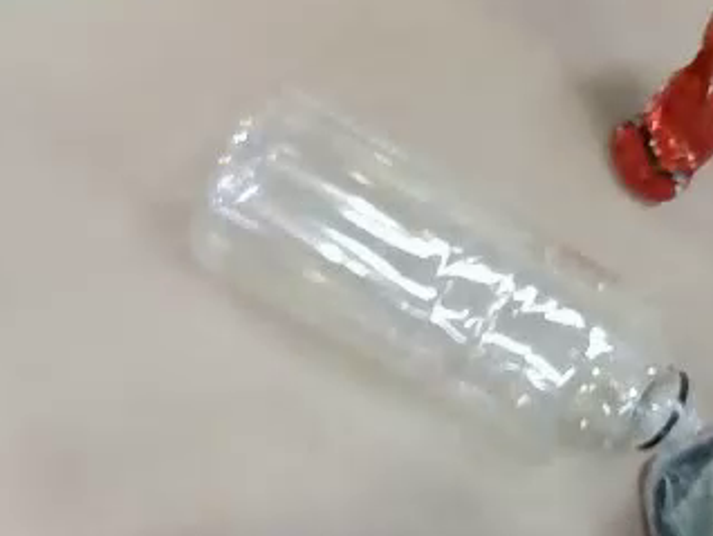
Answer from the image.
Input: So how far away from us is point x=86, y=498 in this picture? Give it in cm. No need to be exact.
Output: 33 cm
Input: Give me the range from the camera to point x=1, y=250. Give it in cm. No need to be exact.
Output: 35 cm
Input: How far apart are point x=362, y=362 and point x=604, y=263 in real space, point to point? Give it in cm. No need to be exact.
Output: 14 cm
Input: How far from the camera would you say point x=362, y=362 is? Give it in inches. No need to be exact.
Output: 14 in
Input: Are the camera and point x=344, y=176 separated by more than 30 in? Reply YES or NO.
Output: NO
